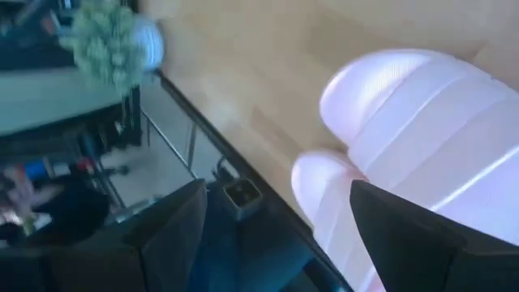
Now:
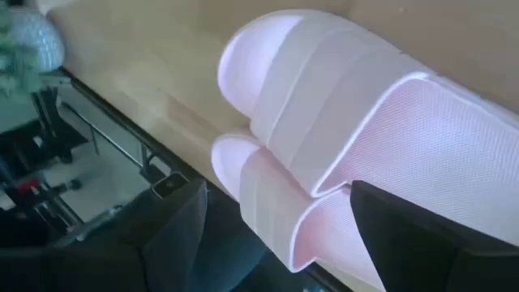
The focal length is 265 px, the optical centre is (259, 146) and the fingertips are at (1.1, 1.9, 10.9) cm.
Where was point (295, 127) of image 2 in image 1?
[403, 162]
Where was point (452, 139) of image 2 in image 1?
out of view
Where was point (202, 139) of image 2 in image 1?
[281, 153]
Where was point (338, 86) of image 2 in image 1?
[463, 130]
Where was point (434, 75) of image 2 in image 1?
out of view
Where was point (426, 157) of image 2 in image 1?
out of view
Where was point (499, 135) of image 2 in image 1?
out of view
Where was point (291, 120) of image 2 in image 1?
[399, 154]
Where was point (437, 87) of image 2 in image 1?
out of view
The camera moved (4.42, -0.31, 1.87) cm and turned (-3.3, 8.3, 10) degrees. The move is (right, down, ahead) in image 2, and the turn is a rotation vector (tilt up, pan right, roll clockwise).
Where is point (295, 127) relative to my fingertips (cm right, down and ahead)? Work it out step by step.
Same point in image 1: (403, 162)
Lens distortion: small
Corrected for the turn = (403, 162) rotated by (3.3, -8.3, -10) degrees = (356, 126)
Parallax in x = 356 − 295 = 61 px
Pixels from centre = 356 − 259 = 97 px
Depth = (focal length × move right − pixels from centre × move ahead) ÷ parallax = (265 × 4.42 − 97 × 1.87) ÷ 61 = (1171.3 − 181.39) ÷ 61 = 989.91 ÷ 61 = 16.2 cm
Right of the camera = (x − centre x) × depth ÷ focal length = (295 − 259) × 16.2 ÷ 265 = 2.2 cm
Down from the camera = (y − centre y) × depth ÷ focal length = (127 − 146) × 16.2 ÷ 265 = -1.2 cm
From the fingertips = (right, down, depth) − fingertips = (2.2, -1.2, 16.2) − (1.1, 1.9, 10.9) = (1.1, -3.1, 5.3) cm
Between the fingers? no
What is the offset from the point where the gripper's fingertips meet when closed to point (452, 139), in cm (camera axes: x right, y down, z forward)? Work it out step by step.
Same point in image 1: out of view, so can't triangulate
Estimated depth ≈ 14.2 cm
Right of the camera ≈ 10.5 cm
Down from the camera ≈ -0.4 cm
From the fingertips = (right, down, depth) − fingertips = (10.5, -0.4, 14.2) − (1.1, 1.9, 10.9) = (9.4, -2.3, 3.3) cm
Between the fingers? no
